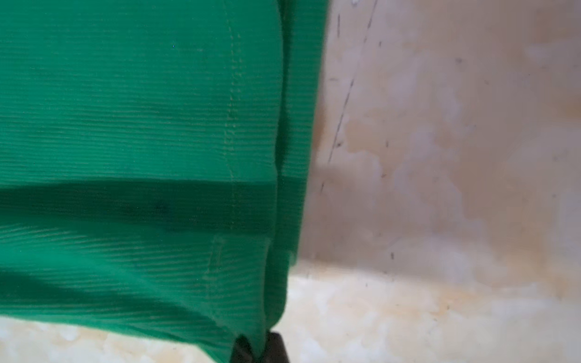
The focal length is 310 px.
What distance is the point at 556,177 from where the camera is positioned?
0.11 meters

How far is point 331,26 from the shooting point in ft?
0.32

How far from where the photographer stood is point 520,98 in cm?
10.5

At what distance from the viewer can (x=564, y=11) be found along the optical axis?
9.8 cm

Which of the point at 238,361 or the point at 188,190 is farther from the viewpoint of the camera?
the point at 188,190

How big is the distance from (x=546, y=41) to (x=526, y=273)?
2.93 inches

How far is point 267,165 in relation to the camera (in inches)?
4.17

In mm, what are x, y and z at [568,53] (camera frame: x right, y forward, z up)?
(80, 101, 35)

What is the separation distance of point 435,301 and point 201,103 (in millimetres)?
111

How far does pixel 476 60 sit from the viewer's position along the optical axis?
3.99 inches

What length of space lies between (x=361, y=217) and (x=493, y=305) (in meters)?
0.06

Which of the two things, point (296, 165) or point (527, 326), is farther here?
point (527, 326)

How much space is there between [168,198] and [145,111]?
0.03 metres

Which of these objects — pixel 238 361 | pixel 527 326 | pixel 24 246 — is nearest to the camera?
pixel 238 361

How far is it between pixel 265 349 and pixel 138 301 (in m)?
0.06

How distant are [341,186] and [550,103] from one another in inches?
2.62

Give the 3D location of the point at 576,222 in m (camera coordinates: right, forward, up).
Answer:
(0.096, 0.118, -0.013)

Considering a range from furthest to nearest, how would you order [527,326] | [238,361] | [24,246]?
1. [527,326]
2. [24,246]
3. [238,361]

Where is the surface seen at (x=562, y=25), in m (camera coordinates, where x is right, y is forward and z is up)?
(0.077, 0.098, 0.042)

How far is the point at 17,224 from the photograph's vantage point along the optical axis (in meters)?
0.10

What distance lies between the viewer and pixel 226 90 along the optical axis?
0.10m

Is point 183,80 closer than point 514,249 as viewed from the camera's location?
Yes

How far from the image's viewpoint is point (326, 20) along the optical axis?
9.6 centimetres
